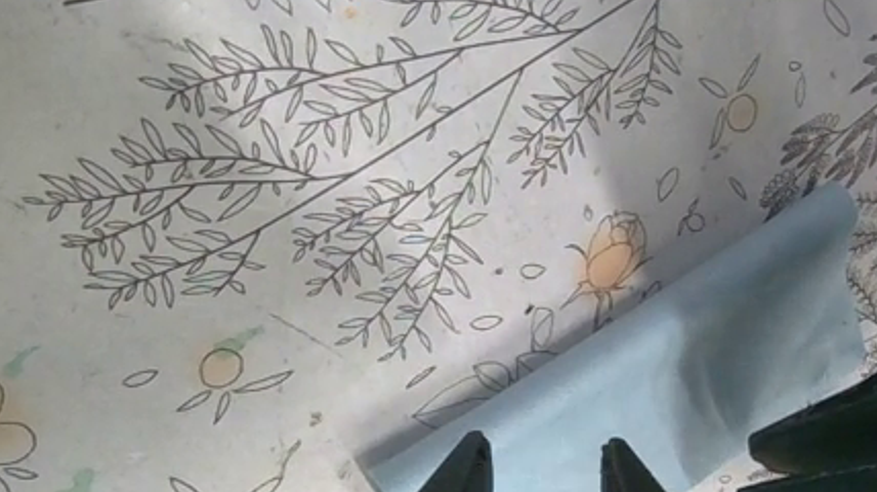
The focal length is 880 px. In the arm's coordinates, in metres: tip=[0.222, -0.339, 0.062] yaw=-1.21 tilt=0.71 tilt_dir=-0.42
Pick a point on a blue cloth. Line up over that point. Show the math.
Blue cloth: pixel (734, 349)
Spot straight below the gripper: (421, 342)
Offset right in the image ≈ 0.085 m
Offset up in the image ≈ -0.017 m
Image right, in the arm's axes = (cos(yaw), sin(yaw)) = (cos(-1.21), sin(-1.21)) = (0.353, -0.936)
Image up, in the arm's axes = (-sin(yaw), cos(yaw)) = (0.936, 0.353)
Move = offset right × image right + offset up × image up = 0.085 × (0.353, -0.936) + (-0.017) × (0.936, 0.353) = (0.014, -0.086) m
Goal = tip + move = (0.222, -0.339) + (0.014, -0.086) = (0.236, -0.425) m
Length of the move = √(0.014² + (-0.086)²) = 0.087 m
Lined up before moving (within 0.02 m)? 0.087 ≥ 0.02, so no
